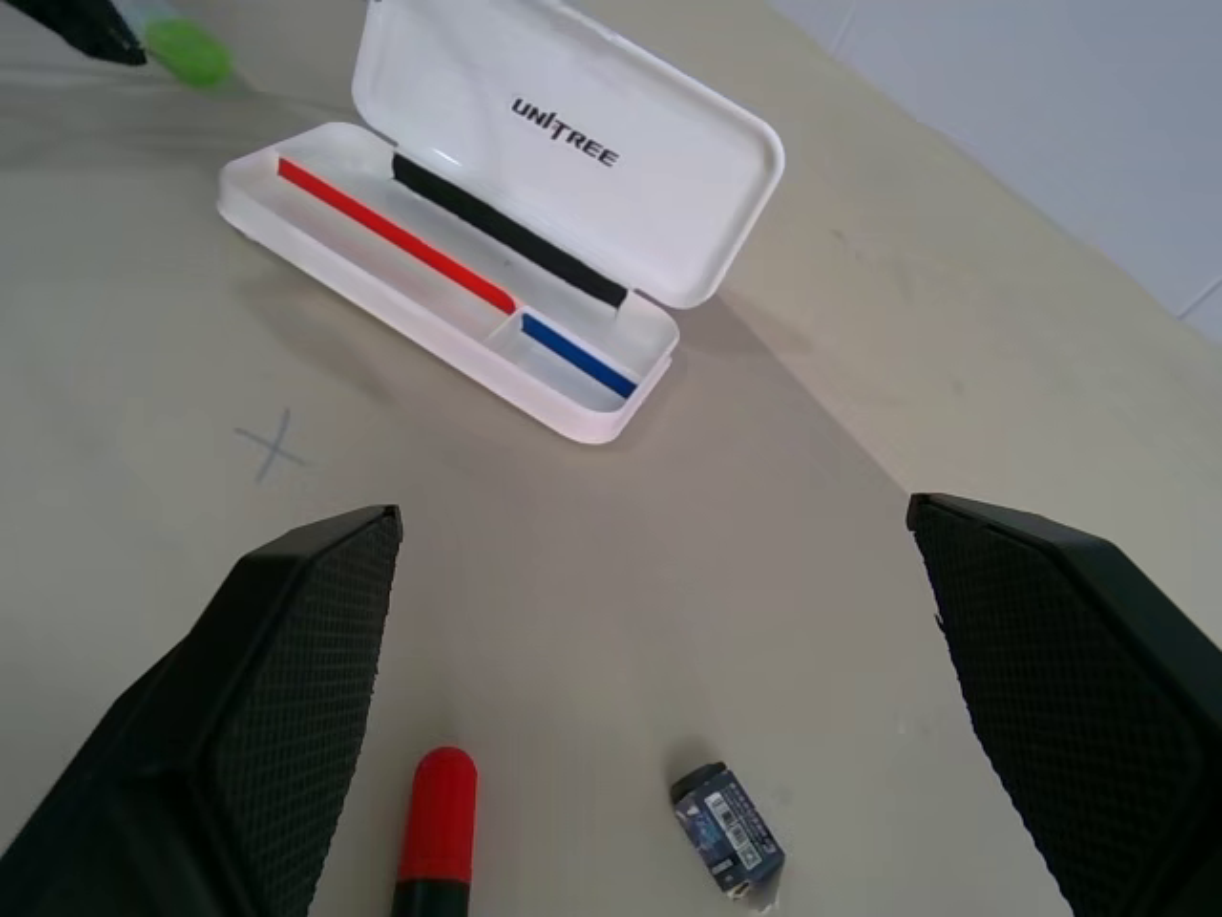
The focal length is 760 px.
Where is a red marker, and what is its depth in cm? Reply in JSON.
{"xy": [440, 841], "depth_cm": 18.8}
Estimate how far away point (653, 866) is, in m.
0.220
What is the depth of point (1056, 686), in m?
0.071
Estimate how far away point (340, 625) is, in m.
0.080
